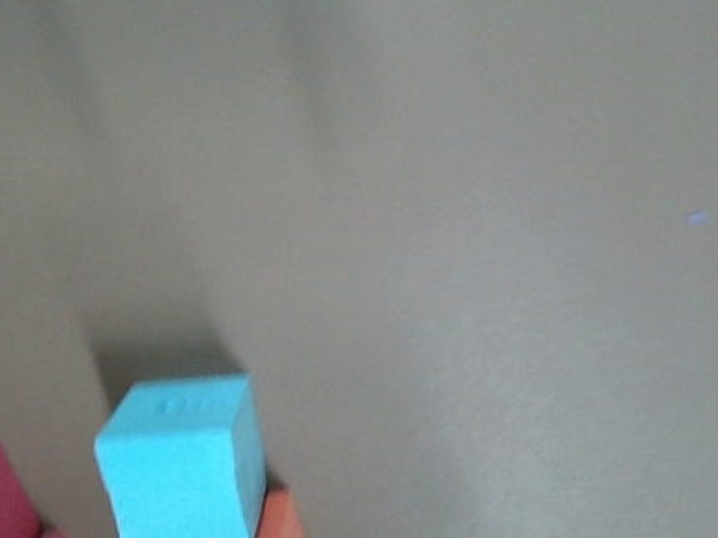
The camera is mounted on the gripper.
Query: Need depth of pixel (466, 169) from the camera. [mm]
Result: I'd estimate 332 mm.
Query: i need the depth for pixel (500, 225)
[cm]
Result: About 33.8 cm.
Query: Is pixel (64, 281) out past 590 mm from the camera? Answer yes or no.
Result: No.
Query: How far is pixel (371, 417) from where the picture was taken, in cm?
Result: About 36.3 cm.
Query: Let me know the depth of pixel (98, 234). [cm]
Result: I'd say 33.9 cm.
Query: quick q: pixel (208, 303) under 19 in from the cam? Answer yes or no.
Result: Yes.
